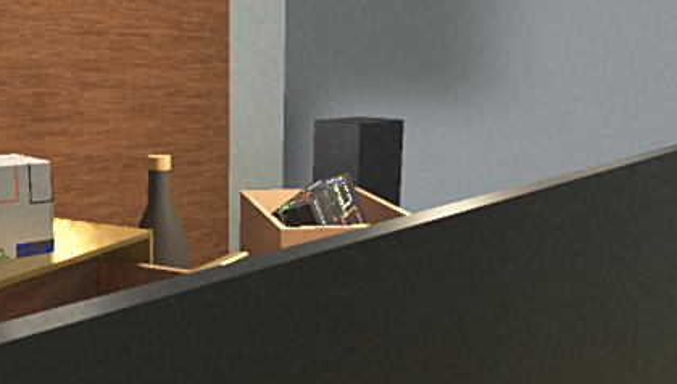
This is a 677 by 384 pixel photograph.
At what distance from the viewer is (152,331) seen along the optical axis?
32.9 centimetres

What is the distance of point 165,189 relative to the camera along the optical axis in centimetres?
101.2

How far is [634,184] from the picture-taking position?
888mm

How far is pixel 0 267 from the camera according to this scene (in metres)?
0.577

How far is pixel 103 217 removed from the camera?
5.170 feet

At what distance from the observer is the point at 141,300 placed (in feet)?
1.067

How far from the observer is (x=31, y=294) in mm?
646
